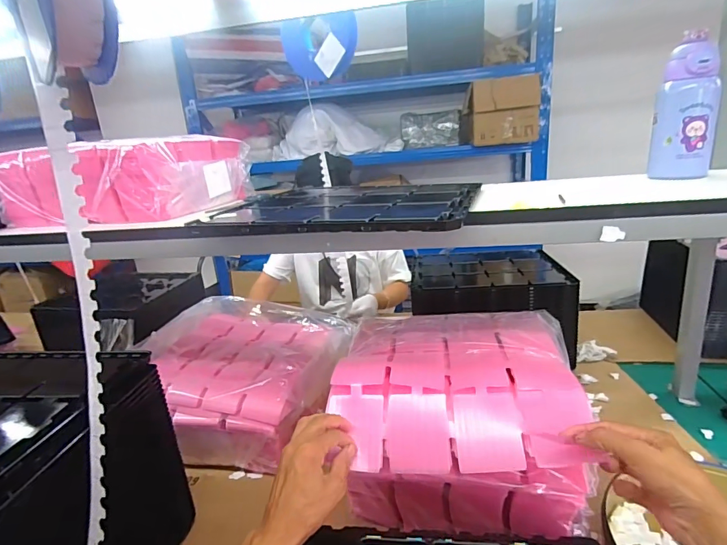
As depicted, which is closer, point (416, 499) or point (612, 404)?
point (416, 499)

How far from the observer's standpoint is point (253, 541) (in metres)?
0.377

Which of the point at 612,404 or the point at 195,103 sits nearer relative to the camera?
the point at 612,404

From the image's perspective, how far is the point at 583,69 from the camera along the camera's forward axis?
7.321 ft

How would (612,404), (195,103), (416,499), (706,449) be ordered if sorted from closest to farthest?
1. (416,499)
2. (706,449)
3. (612,404)
4. (195,103)

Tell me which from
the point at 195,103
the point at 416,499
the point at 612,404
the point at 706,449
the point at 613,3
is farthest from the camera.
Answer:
the point at 195,103

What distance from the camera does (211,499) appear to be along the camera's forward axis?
2.308 feet

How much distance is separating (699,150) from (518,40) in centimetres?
212.7

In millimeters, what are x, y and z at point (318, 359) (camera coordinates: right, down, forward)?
(-87, 167, 789)

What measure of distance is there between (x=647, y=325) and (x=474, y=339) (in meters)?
0.838

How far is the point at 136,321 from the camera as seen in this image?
3.652 ft

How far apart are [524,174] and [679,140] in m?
2.078

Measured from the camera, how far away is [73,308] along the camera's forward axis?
4.285 ft

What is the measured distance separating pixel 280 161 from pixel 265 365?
1.777 metres

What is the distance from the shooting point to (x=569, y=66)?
226.0 centimetres

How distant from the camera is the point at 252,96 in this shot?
2245 millimetres

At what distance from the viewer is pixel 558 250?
2665 mm

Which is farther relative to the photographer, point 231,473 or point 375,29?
point 375,29

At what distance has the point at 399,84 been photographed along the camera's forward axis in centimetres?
214.5

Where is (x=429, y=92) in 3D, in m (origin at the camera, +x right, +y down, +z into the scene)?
(0.353, -0.959, 2.174)

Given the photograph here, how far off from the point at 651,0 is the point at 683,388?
1.847 meters

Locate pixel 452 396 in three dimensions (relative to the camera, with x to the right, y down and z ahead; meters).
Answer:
(0.112, 0.157, 0.514)

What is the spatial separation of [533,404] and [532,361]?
7.8 centimetres
